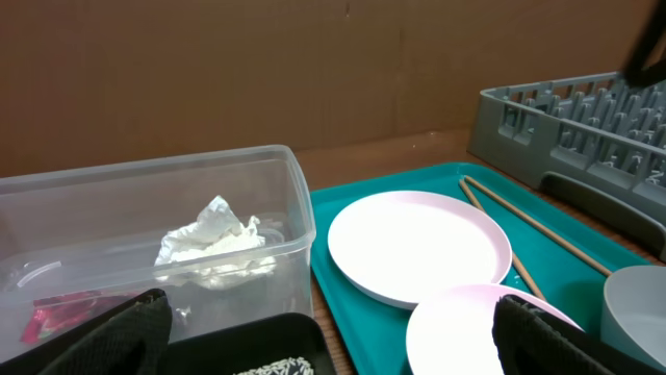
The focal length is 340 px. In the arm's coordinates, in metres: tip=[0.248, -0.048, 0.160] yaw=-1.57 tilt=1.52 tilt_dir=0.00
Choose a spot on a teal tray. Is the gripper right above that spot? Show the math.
Teal tray: pixel (370, 322)
Going straight down, the gripper lands: below the picture
Error right in the picture ~ 0.027 m
Error up in the picture ~ 0.132 m
Picture right, in the arm's axes = (cos(yaw), sin(yaw)) = (cos(-1.57), sin(-1.57)) = (0.001, -1.000)
Picture up, in the arm's axes = (-sin(yaw), cos(yaw)) = (1.000, 0.001)
Move = error right * picture right + error up * picture up = 0.027 * (0.001, -1.000) + 0.132 * (1.000, 0.001) = (0.132, -0.027) m
Goal = tip + move = (0.248, -0.048) + (0.132, -0.027) = (0.380, -0.075) m
Distance to move = sqrt(0.132**2 + (-0.027)**2) = 0.135 m
Lined up (within 0.02 m)? 0.135 >= 0.02, so no
